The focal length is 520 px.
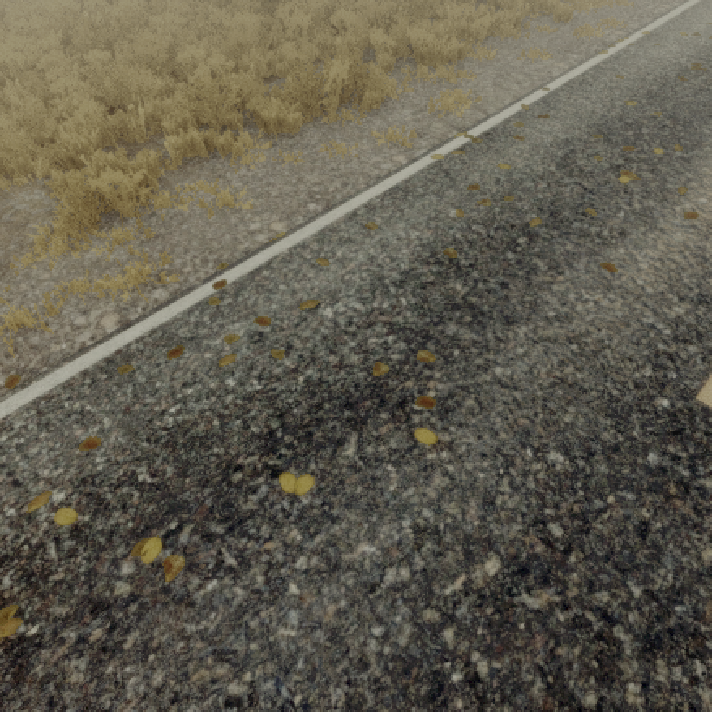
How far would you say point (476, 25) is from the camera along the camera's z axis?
864cm

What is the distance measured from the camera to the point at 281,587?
3080 millimetres

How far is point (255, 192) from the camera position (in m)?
5.95

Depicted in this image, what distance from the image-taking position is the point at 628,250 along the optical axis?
4955 mm

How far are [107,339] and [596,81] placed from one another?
7.53 metres

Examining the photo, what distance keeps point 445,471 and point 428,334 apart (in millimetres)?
1191

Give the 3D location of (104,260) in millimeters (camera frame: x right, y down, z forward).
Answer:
(-2620, -1004, 5165)

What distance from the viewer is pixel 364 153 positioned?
6513 mm

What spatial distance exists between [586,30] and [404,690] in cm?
1039

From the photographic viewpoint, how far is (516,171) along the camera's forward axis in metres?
5.89

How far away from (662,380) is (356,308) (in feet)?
7.82

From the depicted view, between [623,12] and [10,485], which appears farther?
[623,12]

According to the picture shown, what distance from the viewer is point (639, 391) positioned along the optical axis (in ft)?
13.0

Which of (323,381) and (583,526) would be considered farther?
(323,381)

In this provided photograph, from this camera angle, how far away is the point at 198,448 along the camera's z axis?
11.9ft

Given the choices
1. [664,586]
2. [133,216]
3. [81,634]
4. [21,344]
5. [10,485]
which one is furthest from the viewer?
[133,216]

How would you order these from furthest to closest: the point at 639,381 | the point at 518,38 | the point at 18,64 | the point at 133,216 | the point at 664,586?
the point at 518,38 → the point at 18,64 → the point at 133,216 → the point at 639,381 → the point at 664,586

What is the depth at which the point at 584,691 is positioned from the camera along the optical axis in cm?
284

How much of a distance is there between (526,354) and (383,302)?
1.24 meters

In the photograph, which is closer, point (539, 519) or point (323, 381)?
point (539, 519)

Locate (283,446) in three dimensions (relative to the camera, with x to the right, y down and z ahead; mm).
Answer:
(-516, 609, 3642)

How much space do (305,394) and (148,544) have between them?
1.41 meters

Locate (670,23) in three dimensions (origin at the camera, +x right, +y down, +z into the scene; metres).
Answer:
(5.56, -5.93, 8.99)
